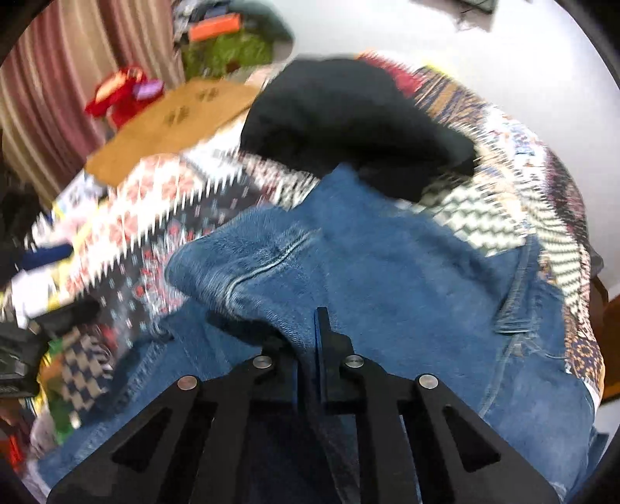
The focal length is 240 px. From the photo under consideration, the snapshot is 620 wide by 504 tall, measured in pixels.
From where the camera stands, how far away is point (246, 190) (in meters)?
0.25

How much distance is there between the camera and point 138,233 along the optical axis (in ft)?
0.67

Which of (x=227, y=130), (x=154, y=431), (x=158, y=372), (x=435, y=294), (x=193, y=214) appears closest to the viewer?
(x=154, y=431)

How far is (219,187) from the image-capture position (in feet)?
0.79

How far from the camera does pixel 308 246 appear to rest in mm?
166

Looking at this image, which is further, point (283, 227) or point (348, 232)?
point (348, 232)

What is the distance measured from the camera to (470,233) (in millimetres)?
209

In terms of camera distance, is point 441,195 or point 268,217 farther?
point 441,195

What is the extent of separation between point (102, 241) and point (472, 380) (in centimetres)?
37.5

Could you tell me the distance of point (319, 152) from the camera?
0.825 ft

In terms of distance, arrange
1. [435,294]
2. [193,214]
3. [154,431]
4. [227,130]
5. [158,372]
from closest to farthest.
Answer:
[154,431] → [158,372] → [435,294] → [193,214] → [227,130]

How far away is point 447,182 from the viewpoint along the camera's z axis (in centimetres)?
23.9

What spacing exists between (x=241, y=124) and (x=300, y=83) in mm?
165

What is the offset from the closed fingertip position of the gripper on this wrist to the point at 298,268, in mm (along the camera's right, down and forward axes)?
(-4, -29, 23)

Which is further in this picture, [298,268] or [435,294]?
[435,294]

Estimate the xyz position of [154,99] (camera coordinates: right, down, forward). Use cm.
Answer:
(-61.8, -65.9, 69.1)

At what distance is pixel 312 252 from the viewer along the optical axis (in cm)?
16.6

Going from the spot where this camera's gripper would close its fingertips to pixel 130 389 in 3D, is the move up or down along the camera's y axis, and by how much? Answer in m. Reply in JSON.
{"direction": "down", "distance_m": 0.065}

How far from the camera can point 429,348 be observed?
5.80 inches

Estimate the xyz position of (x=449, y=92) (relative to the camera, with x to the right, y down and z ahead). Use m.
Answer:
(0.358, -0.402, 0.393)

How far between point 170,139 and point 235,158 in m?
0.34

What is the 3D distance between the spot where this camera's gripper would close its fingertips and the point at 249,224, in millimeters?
80

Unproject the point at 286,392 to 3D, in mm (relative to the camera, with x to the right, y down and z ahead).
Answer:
(-5, 44, 68)

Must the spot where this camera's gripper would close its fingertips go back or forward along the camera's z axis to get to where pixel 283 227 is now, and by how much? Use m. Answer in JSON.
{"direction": "forward", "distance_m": 0.040}

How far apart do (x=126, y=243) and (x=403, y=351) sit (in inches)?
10.52

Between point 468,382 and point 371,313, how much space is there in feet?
0.33

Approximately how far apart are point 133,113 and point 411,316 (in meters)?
1.11
